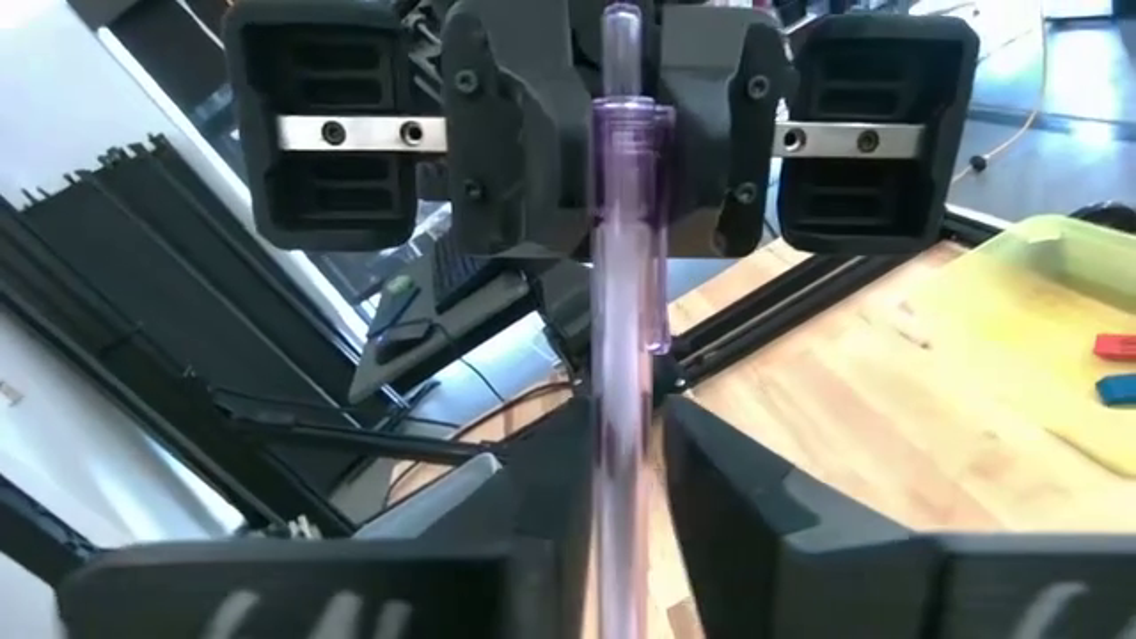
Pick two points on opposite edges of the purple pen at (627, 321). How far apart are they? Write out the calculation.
Real size: about 1.3 cm
Endpoints: (593, 321), (664, 321)
Apparent size = 664 - 593 = 71 px
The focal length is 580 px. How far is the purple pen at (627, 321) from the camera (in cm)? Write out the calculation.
Distance from the camera = focal length * real size / apparent size = 580 * 1.3 / 71 = 10.6 cm
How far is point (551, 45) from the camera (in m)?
0.115
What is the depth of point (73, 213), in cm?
260.6
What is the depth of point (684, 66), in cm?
11.3
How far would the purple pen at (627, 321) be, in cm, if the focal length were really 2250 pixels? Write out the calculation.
Distance from the camera = focal length * real size / apparent size = 2250 * 1.3 / 71 = 41.2 cm
